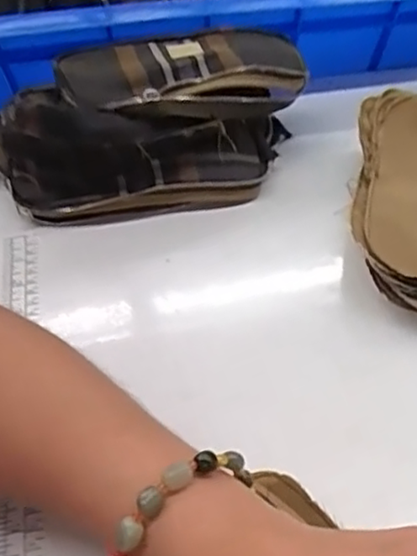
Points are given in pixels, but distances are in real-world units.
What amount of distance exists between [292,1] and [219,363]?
1.051 ft

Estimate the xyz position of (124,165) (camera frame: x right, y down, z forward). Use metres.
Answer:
(-0.057, -0.076, 0.478)

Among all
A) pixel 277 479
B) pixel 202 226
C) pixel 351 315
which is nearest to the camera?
pixel 277 479

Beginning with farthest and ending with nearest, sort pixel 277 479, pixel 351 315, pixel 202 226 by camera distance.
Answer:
pixel 202 226 → pixel 351 315 → pixel 277 479

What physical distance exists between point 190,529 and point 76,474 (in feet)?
0.18

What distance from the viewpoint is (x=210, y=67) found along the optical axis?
48.6cm

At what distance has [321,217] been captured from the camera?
472 mm

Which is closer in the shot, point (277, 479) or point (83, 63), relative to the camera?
point (277, 479)

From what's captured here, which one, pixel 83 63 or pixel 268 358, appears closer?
pixel 268 358

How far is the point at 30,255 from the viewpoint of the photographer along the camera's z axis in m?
0.46

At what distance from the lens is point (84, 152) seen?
18.04 inches

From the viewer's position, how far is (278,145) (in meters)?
0.54

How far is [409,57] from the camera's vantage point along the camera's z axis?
0.63 metres

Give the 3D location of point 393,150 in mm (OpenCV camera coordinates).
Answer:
(142, -95, 489)

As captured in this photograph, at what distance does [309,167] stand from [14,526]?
34.3 centimetres

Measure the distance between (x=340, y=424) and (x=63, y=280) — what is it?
211 millimetres

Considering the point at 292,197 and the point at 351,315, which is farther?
the point at 292,197

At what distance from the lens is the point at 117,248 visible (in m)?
0.47

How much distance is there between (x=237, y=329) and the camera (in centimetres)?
42.6

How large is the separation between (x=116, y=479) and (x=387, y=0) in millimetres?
490

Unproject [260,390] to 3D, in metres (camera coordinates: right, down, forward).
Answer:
(0.035, 0.076, 0.422)

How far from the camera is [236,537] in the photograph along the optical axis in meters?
0.23
